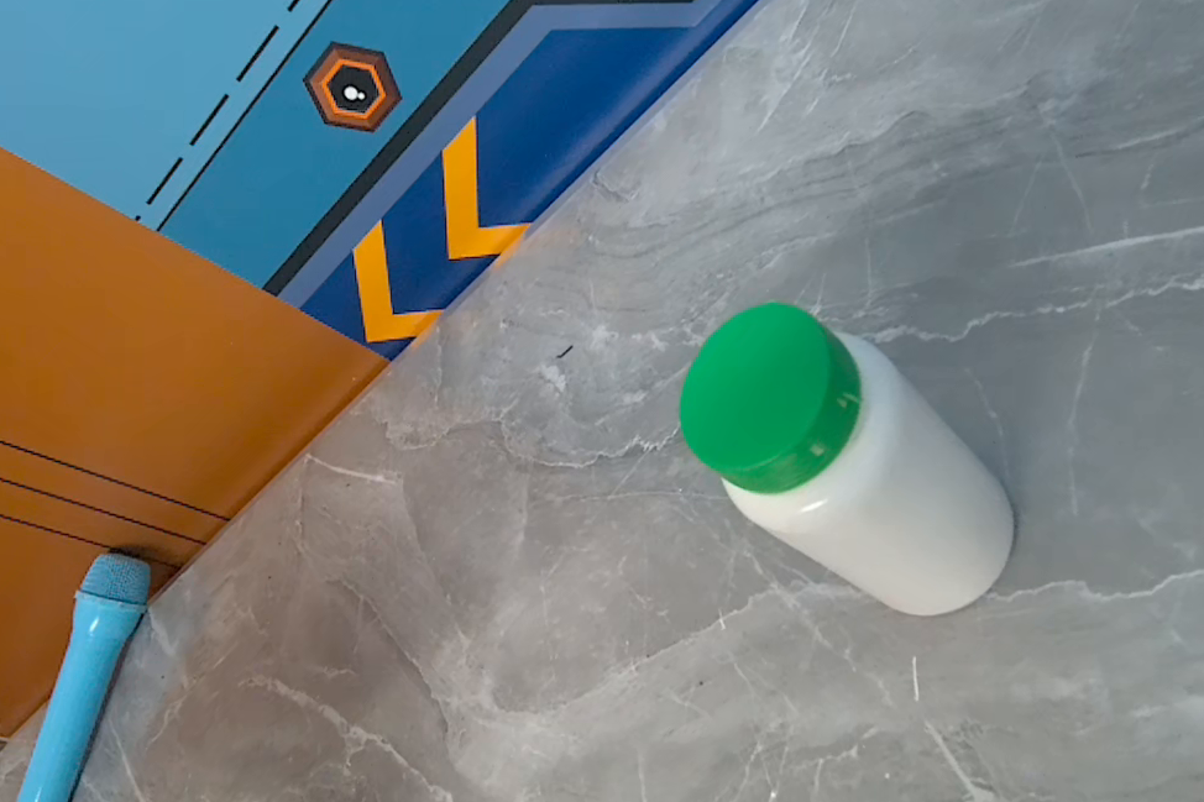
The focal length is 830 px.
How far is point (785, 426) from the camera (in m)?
0.18
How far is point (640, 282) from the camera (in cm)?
39.3
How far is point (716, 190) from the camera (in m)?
0.38
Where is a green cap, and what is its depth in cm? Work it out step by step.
Pixel: (771, 382)
Endpoints: (713, 469), (827, 331)
Size in pixels = √((827 - 713)² + (469 - 331)²) = 179 px
Real size ≈ 3.8 cm
Distance from the camera = focal length · real size / size in pixels = 830 · 3.8 / 179 = 17.6 cm
